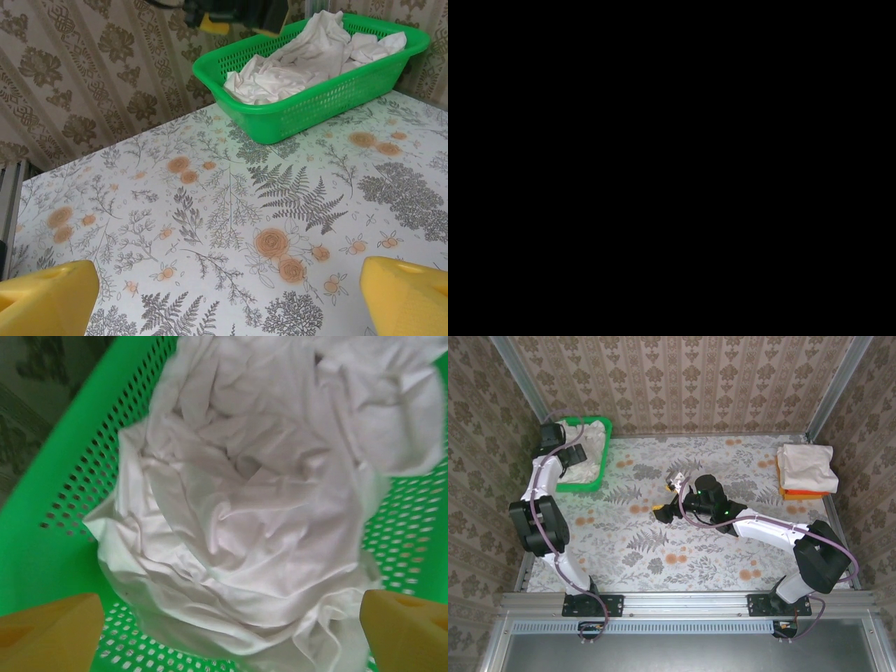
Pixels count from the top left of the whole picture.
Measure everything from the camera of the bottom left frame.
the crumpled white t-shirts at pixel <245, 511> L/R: Right
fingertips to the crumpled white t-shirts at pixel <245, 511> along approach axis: 9.2 centimetres
